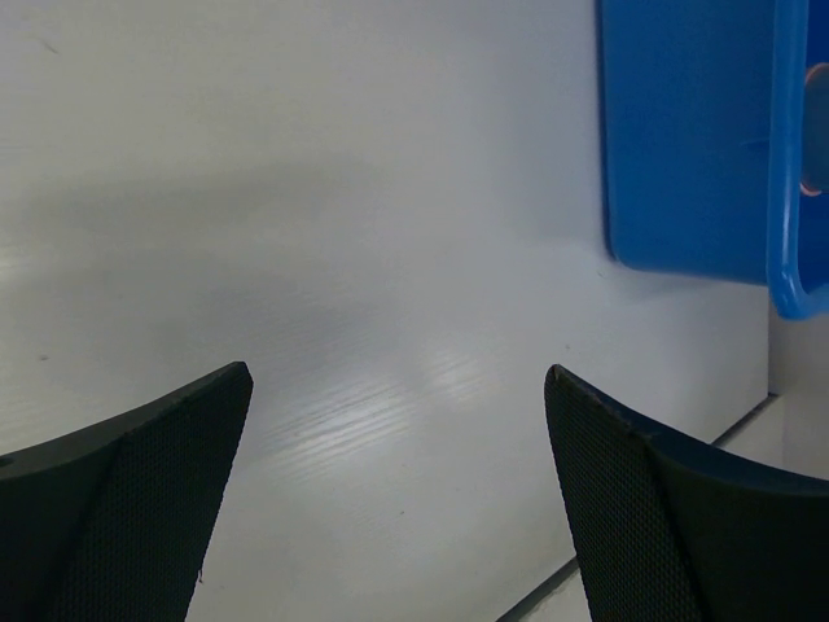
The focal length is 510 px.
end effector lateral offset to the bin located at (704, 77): 20.2 centimeters to the right.
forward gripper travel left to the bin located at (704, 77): 26.5 centimeters.
